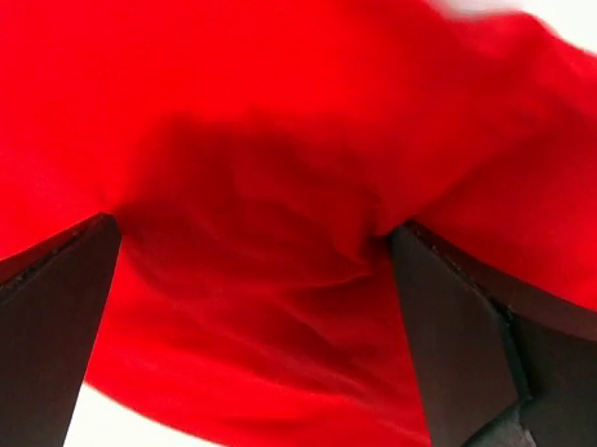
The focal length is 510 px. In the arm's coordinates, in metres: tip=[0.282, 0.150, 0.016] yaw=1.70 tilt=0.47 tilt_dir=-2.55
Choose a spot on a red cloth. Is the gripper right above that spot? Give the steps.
Red cloth: at (123, 34)
Spot straight below the gripper: (252, 226)
Offset right in the image ≈ -0.034 m
Offset up in the image ≈ 0.054 m
Image right, in the arm's axes = (cos(yaw), sin(yaw)) = (cos(1.70), sin(1.70)) = (-0.129, 0.992)
Image up, in the arm's axes = (-sin(yaw), cos(yaw)) = (-0.992, -0.129)
Move = offset right × image right + offset up × image up = -0.034 × (-0.129, 0.992) + 0.054 × (-0.992, -0.129) = (-0.049, -0.041) m
Goal = tip + move = (0.282, 0.150) + (-0.049, -0.041) = (0.233, 0.109) m
Distance to move = √((-0.049)² + (-0.041)²) = 0.064 m
Lined up (within 0.02 m)? 0.064 ≥ 0.02, so no
